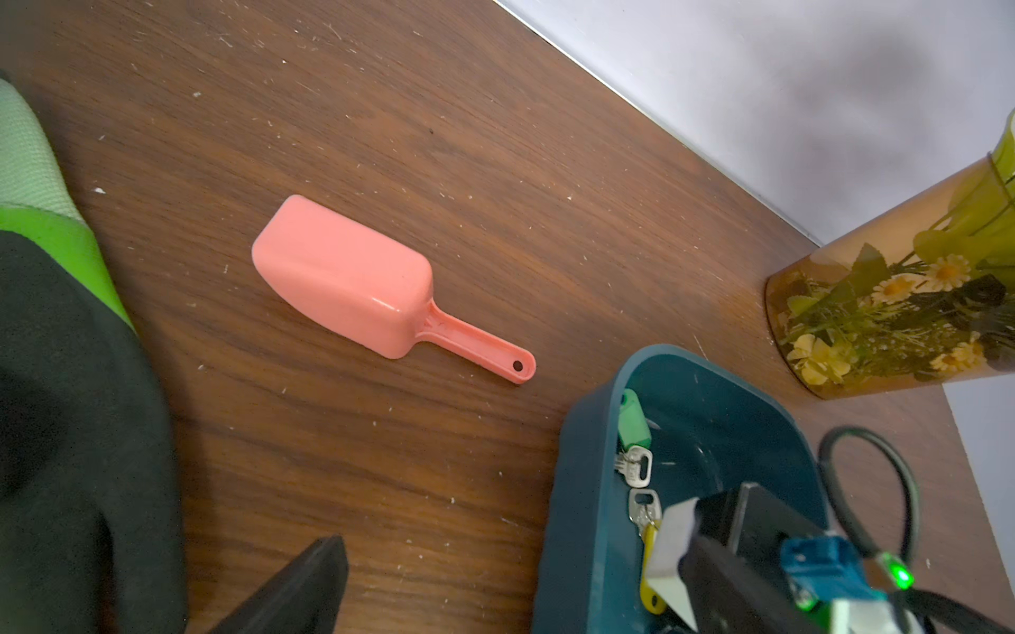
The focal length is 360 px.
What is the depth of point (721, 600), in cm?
7.4
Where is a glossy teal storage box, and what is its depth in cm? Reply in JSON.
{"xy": [727, 439], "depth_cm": 24.8}
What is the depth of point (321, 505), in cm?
15.9
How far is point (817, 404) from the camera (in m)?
0.378
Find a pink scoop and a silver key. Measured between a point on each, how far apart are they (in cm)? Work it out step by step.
Pink scoop: at (347, 276), depth ≈ 16.4 cm
Silver key: at (629, 460), depth ≈ 23.1 cm
Difference across the image ≈ 18.3 cm
Depth difference = 23.1 − 16.4 = 6.7 cm
Total distance = √(difference across the image² + depth difference²) = √(18.3² + 6.7²) = 19.5 cm
